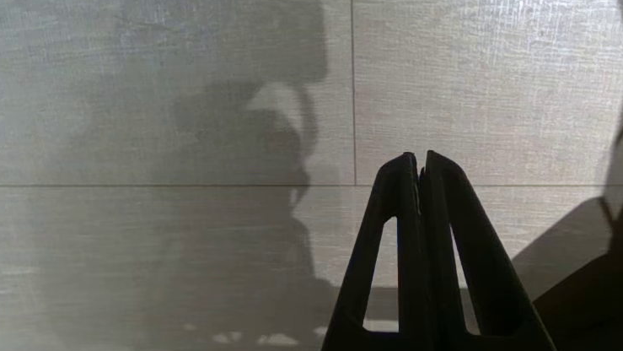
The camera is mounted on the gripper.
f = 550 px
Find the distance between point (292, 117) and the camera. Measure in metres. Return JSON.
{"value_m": 0.442}
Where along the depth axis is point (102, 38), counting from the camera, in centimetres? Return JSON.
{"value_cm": 43.9}
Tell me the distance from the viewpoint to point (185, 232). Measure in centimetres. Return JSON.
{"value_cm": 49.5}
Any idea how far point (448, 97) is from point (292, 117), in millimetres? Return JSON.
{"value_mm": 123}
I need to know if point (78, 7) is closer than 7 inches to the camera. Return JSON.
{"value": false}
